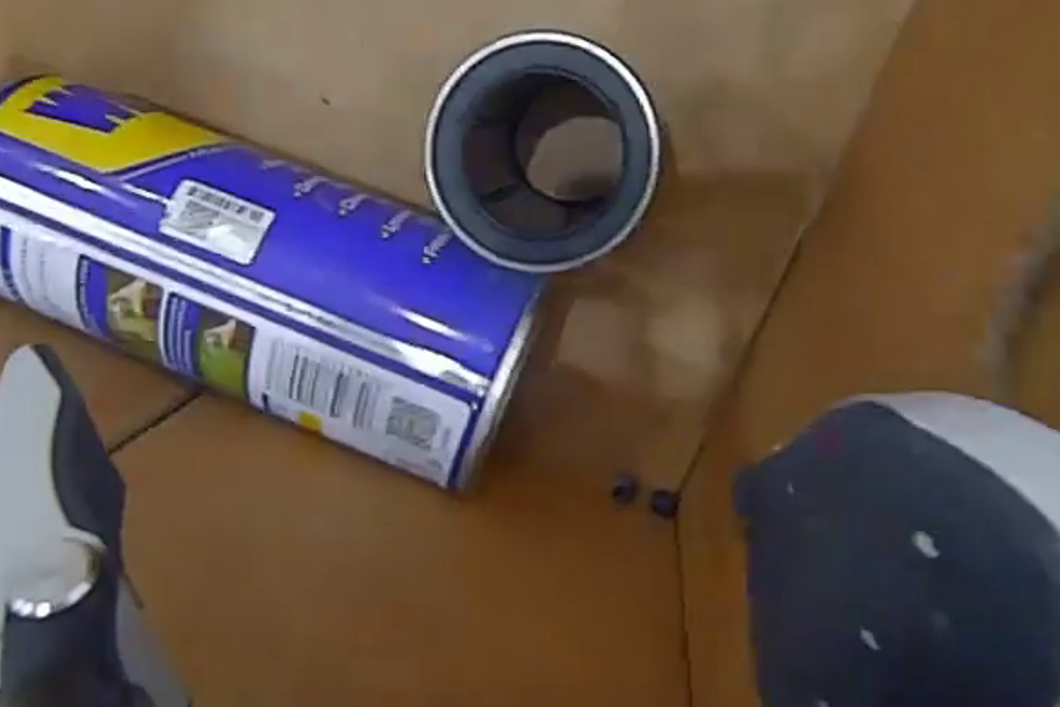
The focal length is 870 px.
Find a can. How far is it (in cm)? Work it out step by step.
Location: (276, 283)
Edge pixels: (149, 360), (241, 142)
Size in the image = √((241 − 149)² + (360 − 142)²) = 237 px
Physical size ≈ 6.1 cm
Depth = focal length × physical size ÷ size in the image = 870 × 6.1 ÷ 237 = 22.4 cm
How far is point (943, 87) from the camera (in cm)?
17.9
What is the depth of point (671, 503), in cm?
26.2
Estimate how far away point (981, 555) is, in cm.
7.4
